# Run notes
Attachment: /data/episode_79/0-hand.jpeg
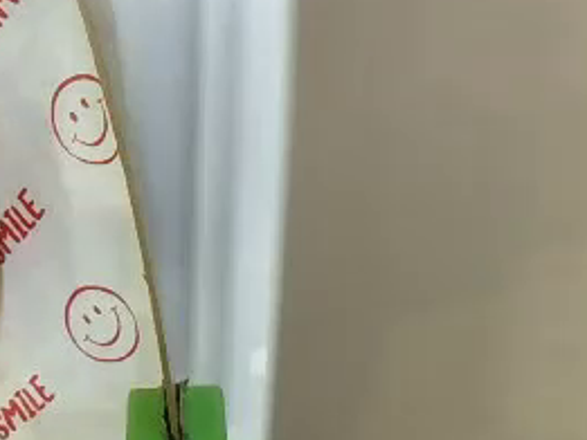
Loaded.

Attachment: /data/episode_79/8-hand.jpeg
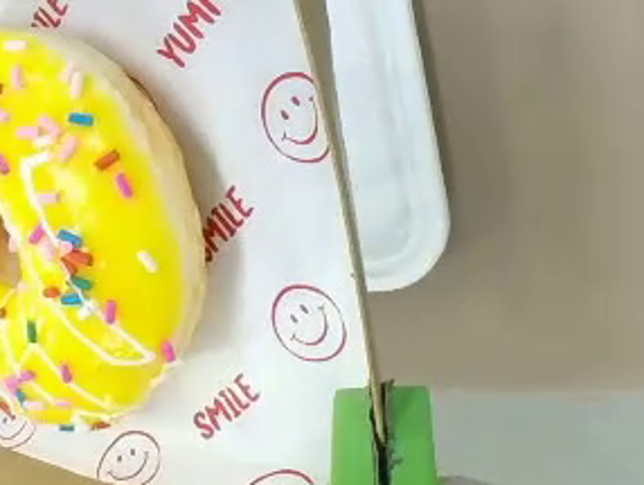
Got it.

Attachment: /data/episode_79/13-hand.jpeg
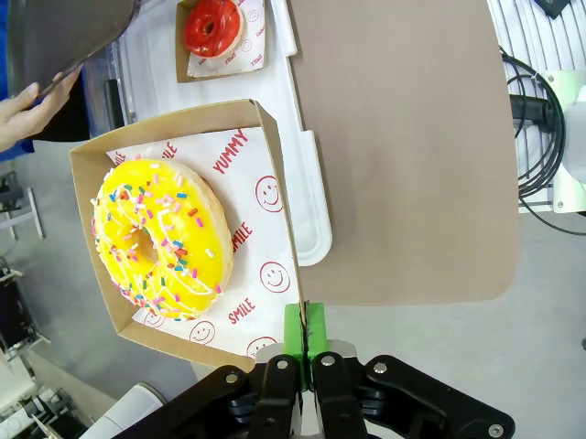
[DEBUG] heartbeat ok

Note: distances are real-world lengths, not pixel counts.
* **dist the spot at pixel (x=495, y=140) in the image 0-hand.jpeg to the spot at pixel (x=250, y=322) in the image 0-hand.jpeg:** 7.9 cm
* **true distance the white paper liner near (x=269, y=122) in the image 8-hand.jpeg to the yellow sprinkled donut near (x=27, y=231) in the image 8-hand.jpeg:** 5.1 cm
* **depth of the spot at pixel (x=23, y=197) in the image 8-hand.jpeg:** 14.5 cm
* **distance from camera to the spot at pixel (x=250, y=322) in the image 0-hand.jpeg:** 18.8 cm
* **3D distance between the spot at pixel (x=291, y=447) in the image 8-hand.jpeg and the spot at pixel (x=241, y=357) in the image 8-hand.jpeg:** 2.3 cm
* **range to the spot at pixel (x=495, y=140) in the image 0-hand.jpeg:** 20.7 cm
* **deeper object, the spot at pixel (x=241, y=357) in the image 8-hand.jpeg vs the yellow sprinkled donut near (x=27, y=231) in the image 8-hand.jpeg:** the spot at pixel (x=241, y=357) in the image 8-hand.jpeg
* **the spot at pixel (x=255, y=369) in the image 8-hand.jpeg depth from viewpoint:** 17.4 cm
